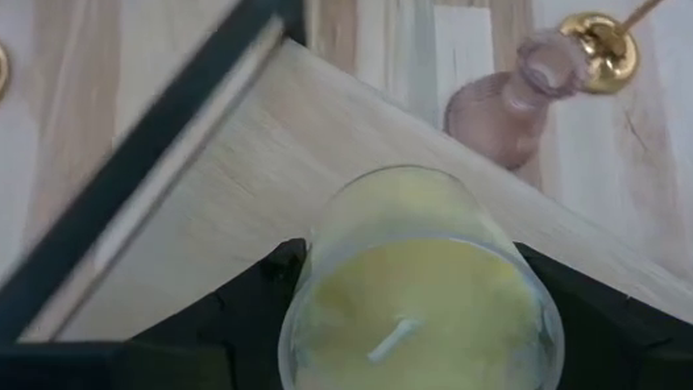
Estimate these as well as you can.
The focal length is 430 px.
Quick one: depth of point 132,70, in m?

0.302 m

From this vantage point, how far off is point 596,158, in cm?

30.1 cm

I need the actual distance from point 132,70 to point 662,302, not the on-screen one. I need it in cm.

32.6 cm

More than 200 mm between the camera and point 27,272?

no

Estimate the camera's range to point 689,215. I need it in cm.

29.4 cm

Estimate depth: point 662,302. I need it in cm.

13.4 cm

